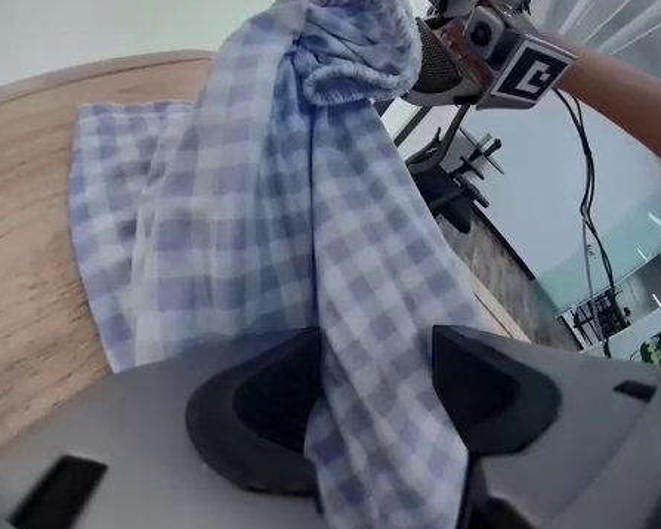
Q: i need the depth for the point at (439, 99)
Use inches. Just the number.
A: 4.8
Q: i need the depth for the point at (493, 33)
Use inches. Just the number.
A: 2.6
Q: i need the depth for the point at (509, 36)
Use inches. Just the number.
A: 2.4
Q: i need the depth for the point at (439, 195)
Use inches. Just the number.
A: 43.7
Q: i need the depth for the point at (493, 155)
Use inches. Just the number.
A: 79.6
